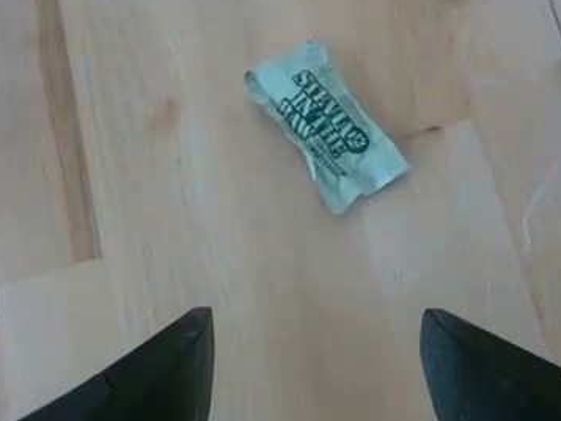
distance from camera to pixel (101, 266) - 17.3 centimeters
straight-line distance pixel (495, 63) to pixel (266, 332) - 11.4 centimeters
further back: pixel (126, 413) or pixel (266, 332) - Pixel (266, 332)
pixel (495, 63) depth value - 16.8 centimeters
pixel (472, 18) distance from lens - 17.2 centimeters
